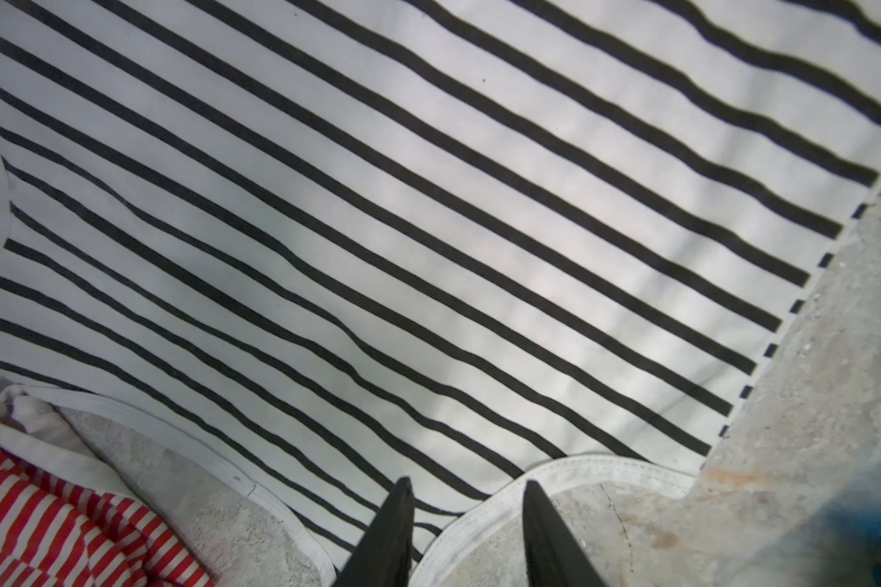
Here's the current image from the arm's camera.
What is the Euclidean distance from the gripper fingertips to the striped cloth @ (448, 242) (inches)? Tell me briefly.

It measures 3.6 inches.

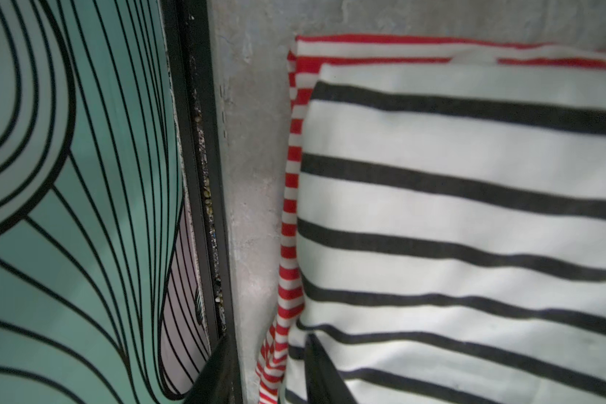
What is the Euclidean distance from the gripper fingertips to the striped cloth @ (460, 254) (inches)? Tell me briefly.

It measures 2.9 inches.

